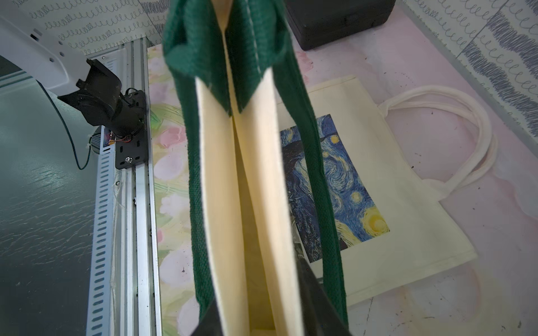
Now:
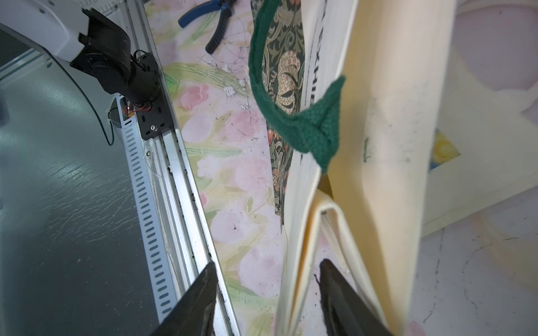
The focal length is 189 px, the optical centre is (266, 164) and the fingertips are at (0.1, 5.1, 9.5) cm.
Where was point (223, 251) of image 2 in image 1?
[167, 293]
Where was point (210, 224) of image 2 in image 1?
[160, 263]
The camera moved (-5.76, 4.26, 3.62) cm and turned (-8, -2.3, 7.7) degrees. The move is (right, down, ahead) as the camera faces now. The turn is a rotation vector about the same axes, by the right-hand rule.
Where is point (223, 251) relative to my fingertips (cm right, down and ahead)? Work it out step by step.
Match in image 1: (167, 293)
Lens distortion: small, but non-square pixels can throw off triangulation
Depth ≈ 32.4 cm
Right of the camera ≈ -7.4 cm
Down from the camera ≈ 14.0 cm
From the fingertips = (right, down, depth) − fingertips = (-7.4, 14.0, 32.4) − (0.1, 5.1, 9.5) = (-7.5, 8.9, 22.9) cm
Between the fingers? no
